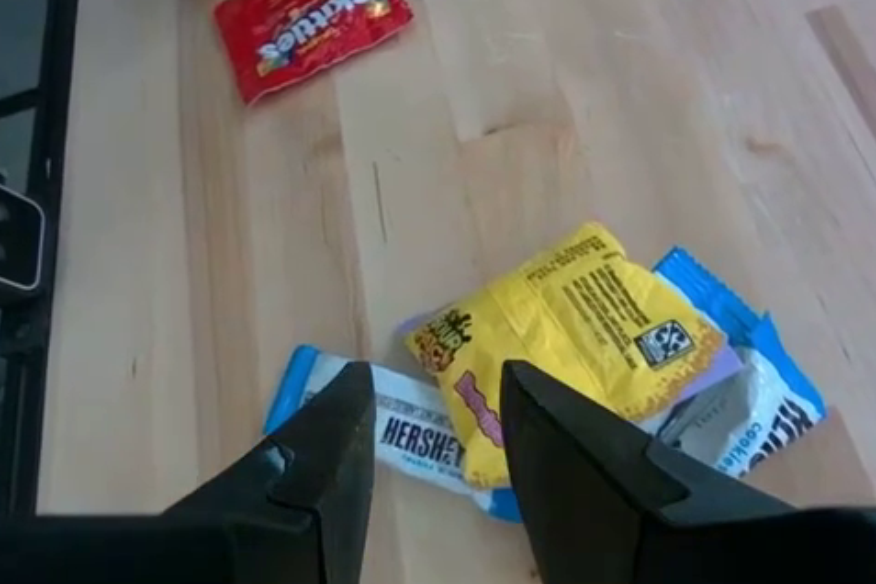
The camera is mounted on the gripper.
Operator: Told to pick the object farther right in the photo, which should the robot choose: the yellow packet at (573, 324) or the blue-and-white wrapper at (408, 432)?
Robot: The yellow packet.
Operator: Would nudging the blue-and-white wrapper at (408, 432) rightward in the camera's view give it more room from the yellow packet at (573, 324)?
Robot: No.
